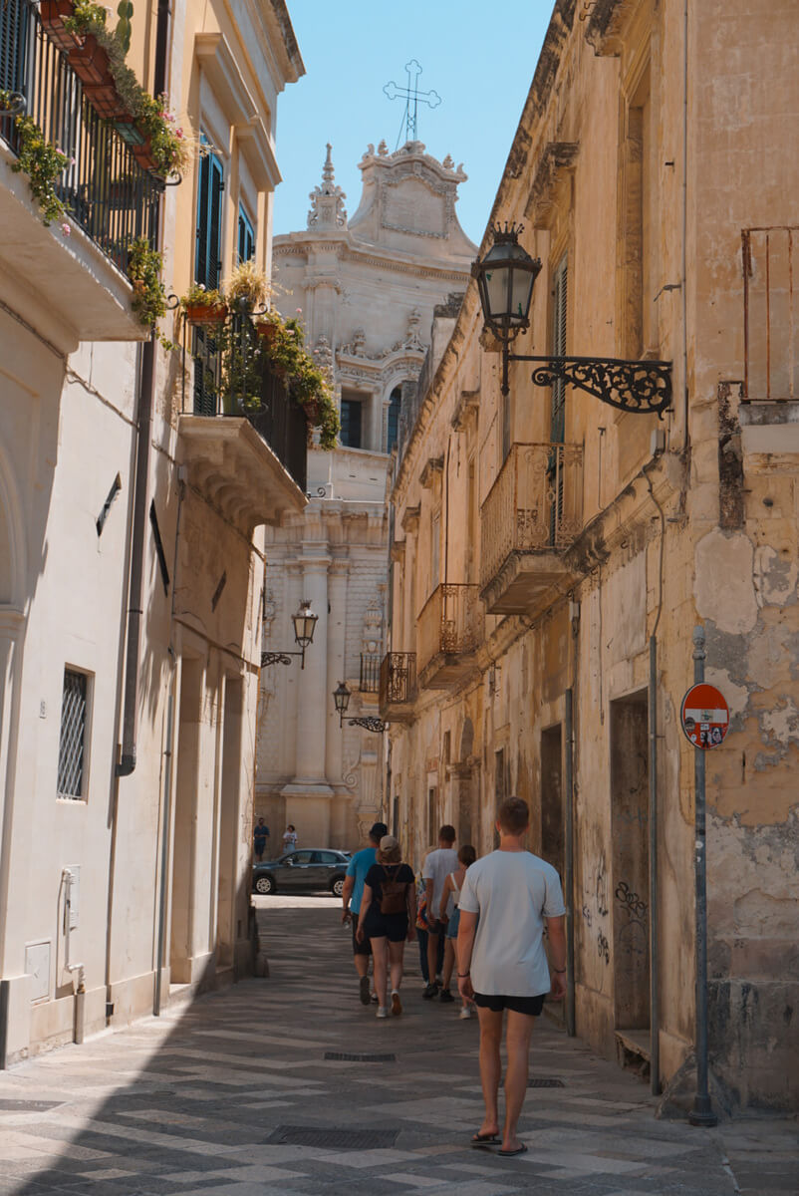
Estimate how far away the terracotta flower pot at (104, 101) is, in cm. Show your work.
Endpoints: (104, 77), (123, 119)
Physical size ≈ 30.2 cm
Size in pixels = √((123 − 104)² + (119 − 77)²) = 46 px
Focal length ≈ 1470 px
Distance = focal length × physical size / size in pixels = 1470 × 30.2 / 46 = 965.1 cm
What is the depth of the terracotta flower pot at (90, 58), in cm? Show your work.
Endpoints: (83, 38), (108, 81)
Physical size ≈ 30.3 cm
Size in pixels = √((108 − 83)² + (81 − 38)²) = 50 px
Distance = focal length × physical size / size in pixels = 1470 × 30.3 / 50 = 890.8 cm
